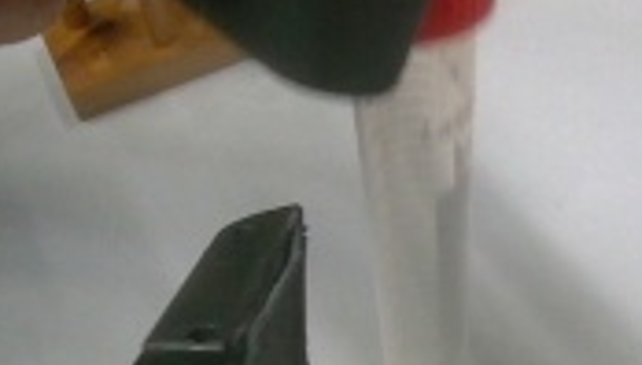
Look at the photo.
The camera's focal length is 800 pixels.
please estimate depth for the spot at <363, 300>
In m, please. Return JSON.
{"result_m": 0.262}
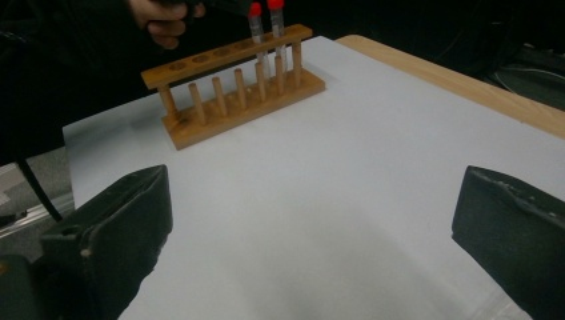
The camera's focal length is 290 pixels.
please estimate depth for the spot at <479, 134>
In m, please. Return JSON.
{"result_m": 0.352}
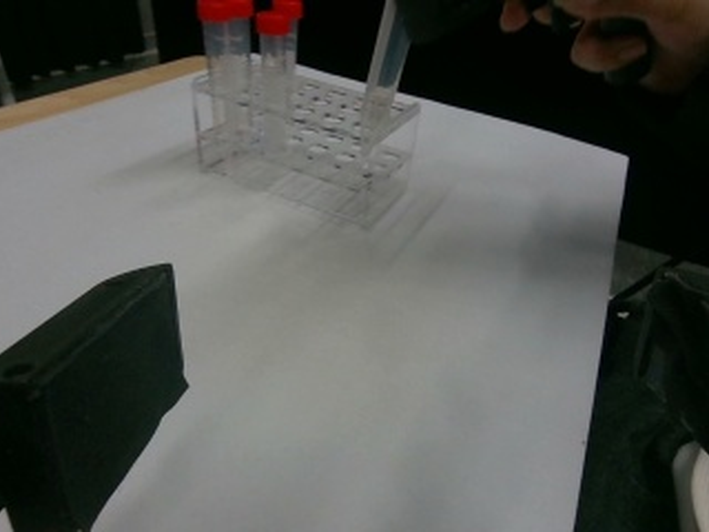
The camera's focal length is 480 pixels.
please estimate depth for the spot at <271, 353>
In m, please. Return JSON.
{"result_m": 0.253}
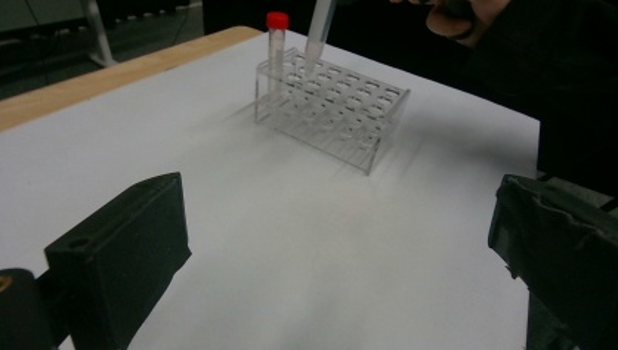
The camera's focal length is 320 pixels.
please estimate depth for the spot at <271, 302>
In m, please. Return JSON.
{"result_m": 0.232}
